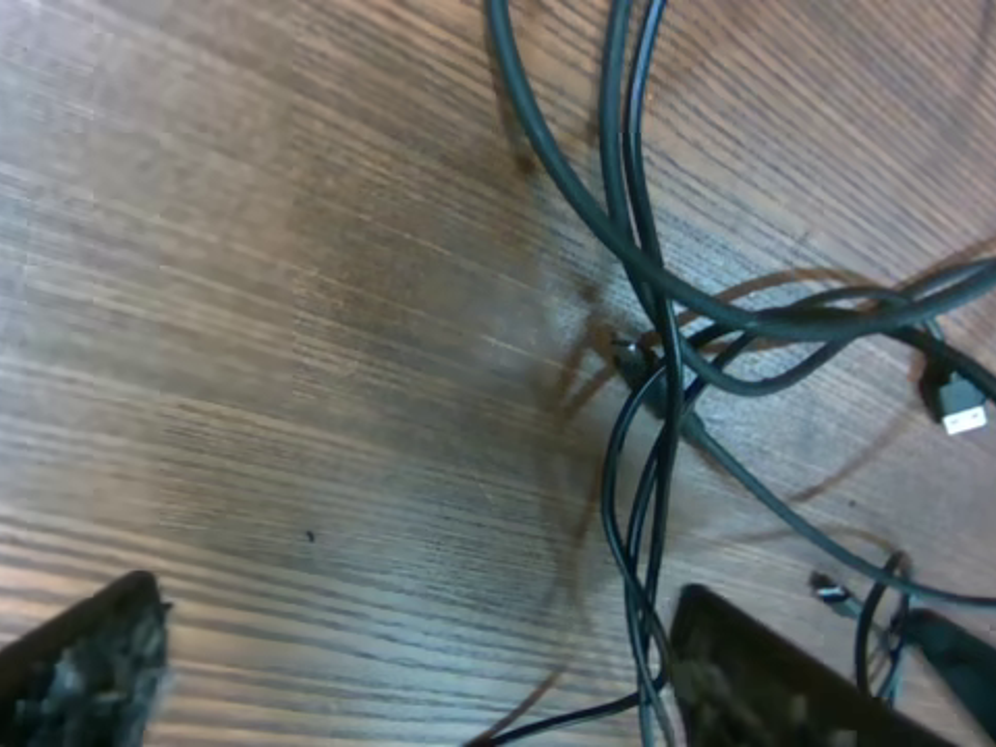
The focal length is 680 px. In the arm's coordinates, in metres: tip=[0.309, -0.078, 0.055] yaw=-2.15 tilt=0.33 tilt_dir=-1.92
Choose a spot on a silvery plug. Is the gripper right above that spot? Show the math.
Silvery plug: at (961, 405)
Where the gripper would land: (329, 414)
Gap right in the picture ≈ 0.213 m
Gap up in the picture ≈ -0.026 m
Picture right, in the arm's axes = (cos(yaw), sin(yaw)) = (cos(-2.15), sin(-2.15)) = (-0.547, -0.837)
Picture up, in the arm's axes = (-sin(yaw), cos(yaw)) = (0.837, -0.547)
Move = gap right * picture right + gap up * picture up = 0.213 * (-0.547, -0.837) + (-0.026) * (0.837, -0.547) = (-0.138, -0.164) m
New position = tip + move = (0.309, -0.078) + (-0.138, -0.164) = (0.171, -0.242) m
Distance to move = sqrt((-0.138)^2 + (-0.164)^2) = 0.214 m
Lined up (within 0.02 m)? 0.214 >= 0.02, so no
